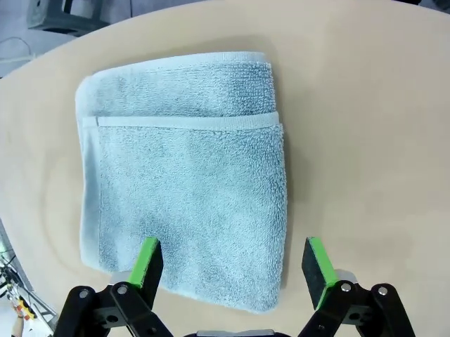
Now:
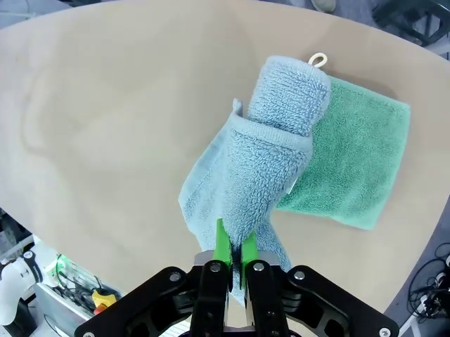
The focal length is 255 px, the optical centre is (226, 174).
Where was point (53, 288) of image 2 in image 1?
out of view
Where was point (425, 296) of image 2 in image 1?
out of view
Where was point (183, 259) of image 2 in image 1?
out of view
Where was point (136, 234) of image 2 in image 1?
out of view
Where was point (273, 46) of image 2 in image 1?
out of view
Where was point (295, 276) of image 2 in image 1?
on the gripper
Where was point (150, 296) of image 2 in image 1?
on the gripper
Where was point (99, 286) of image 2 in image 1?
out of view
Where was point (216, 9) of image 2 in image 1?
out of view
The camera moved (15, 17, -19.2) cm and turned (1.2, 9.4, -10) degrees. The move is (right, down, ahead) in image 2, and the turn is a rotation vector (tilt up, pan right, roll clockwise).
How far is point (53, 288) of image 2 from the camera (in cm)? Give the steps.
Same point in image 1: out of view, so can't triangulate
Estimated depth: about 84.9 cm
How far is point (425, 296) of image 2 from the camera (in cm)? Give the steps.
Same point in image 1: out of view, so can't triangulate
Estimated depth: about 112.7 cm
